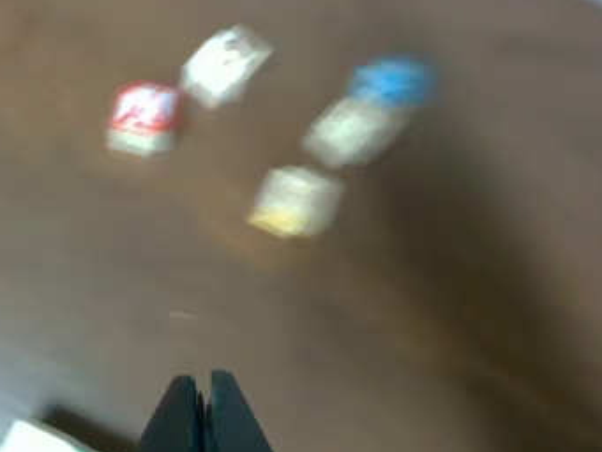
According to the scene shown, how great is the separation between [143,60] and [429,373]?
0.270 metres

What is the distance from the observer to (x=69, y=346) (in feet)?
1.032

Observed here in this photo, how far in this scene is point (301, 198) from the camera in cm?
37.5

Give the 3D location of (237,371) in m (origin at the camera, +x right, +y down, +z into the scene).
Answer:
(-0.038, 0.086, 0.339)

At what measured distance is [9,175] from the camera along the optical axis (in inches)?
12.84

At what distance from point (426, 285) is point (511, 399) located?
8.4 cm

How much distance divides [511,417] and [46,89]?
355mm

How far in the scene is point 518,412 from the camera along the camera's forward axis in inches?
14.99

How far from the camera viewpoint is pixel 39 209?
0.327 meters

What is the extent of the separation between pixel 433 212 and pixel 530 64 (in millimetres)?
144

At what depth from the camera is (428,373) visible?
0.371m

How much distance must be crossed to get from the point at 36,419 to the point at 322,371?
16.8 centimetres

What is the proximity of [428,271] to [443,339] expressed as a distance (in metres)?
0.043

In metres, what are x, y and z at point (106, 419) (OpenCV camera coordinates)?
(-0.109, 0.110, 0.312)

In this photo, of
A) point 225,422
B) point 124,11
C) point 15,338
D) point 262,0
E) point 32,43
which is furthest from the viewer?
point 262,0

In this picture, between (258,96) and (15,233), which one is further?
(258,96)

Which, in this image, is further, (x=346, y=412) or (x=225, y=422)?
(x=346, y=412)

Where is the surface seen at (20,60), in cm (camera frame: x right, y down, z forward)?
(-18.2, -10.8, 34.5)

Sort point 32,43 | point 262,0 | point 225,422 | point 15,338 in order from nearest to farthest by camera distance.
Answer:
point 225,422 < point 15,338 < point 32,43 < point 262,0

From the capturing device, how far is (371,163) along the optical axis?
1.298 feet

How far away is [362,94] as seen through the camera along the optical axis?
40.6cm

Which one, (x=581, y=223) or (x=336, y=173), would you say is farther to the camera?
(x=581, y=223)

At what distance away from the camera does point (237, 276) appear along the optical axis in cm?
35.2
